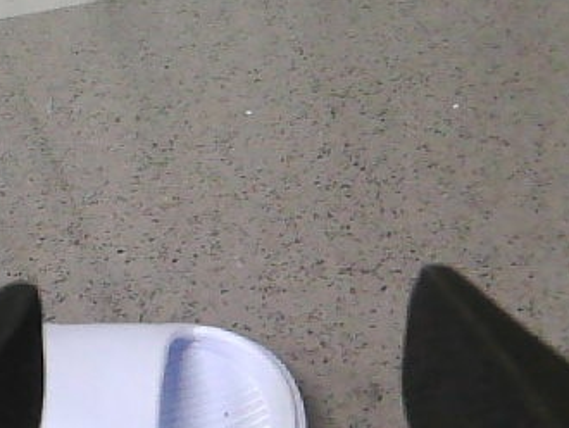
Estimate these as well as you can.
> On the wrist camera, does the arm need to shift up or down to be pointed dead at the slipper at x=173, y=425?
Down
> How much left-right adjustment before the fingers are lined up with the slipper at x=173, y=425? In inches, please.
0.7 inches left
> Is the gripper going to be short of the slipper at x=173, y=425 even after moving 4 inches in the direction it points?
Yep
